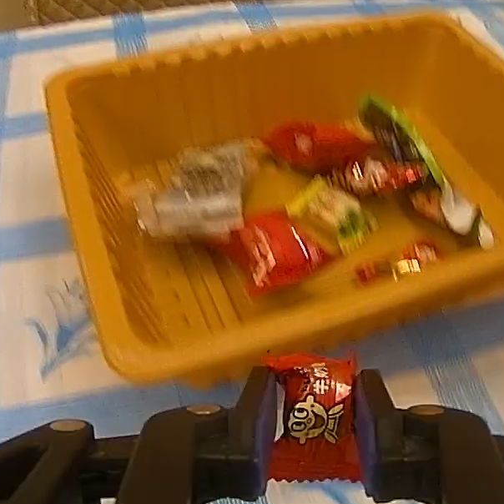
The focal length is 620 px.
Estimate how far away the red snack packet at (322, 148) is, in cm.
37.4
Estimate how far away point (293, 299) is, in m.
0.313
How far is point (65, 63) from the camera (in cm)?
45.7
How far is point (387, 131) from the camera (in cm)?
37.3
